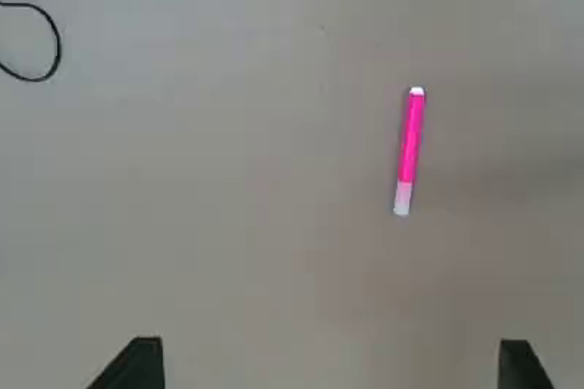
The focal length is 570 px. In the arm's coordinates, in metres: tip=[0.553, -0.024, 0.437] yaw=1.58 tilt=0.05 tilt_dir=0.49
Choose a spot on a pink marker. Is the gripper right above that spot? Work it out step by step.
Pink marker: at (415, 96)
Where the gripper would land: (353, 140)
Offset right in the picture ~ 0.062 m
Offset up in the picture ~ 0.045 m
Picture right, in the arm's axes = (cos(yaw), sin(yaw)) = (cos(1.58), sin(1.58)) = (-0.009, 1.000)
Picture up, in the arm's axes = (-sin(yaw), cos(yaw)) = (-1.000, -0.009)
Move = offset right * picture right + offset up * picture up = 0.062 * (-0.009, 1.000) + 0.045 * (-1.000, -0.009) = (-0.046, 0.062) m
Target = tip + move = (0.553, -0.024) + (-0.046, 0.062) = (0.507, 0.038) m
Distance to move = sqrt((-0.046)**2 + 0.062**2) = 0.077 m
Lined up (within 0.02 m)? 0.077 >= 0.02, so no
